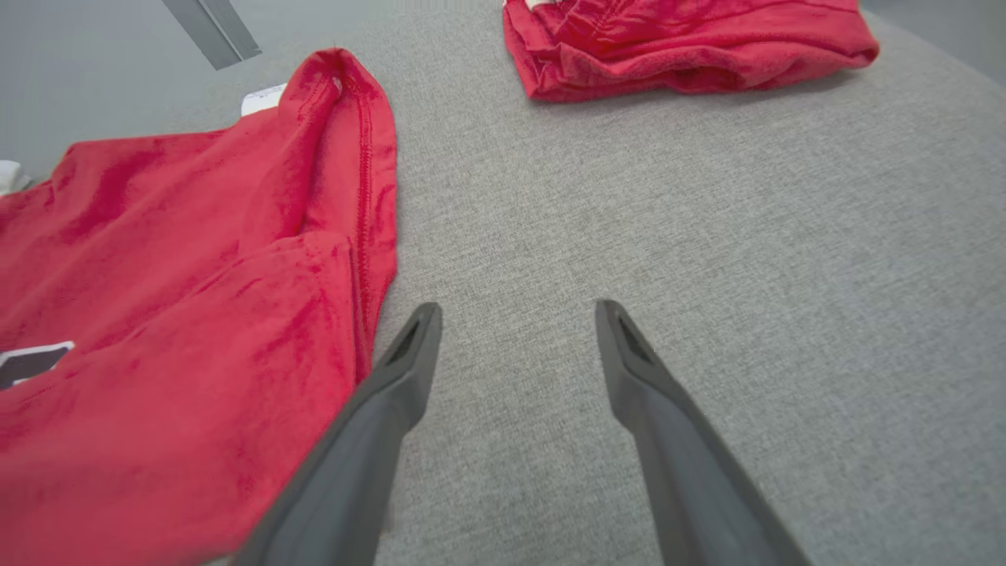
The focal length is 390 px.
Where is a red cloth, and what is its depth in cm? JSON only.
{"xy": [794, 38], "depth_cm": 16.5}
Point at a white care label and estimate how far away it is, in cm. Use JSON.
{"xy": [263, 95], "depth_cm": 25.0}
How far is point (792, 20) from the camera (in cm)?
16.7
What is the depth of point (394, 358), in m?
0.085
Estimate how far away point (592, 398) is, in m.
0.124
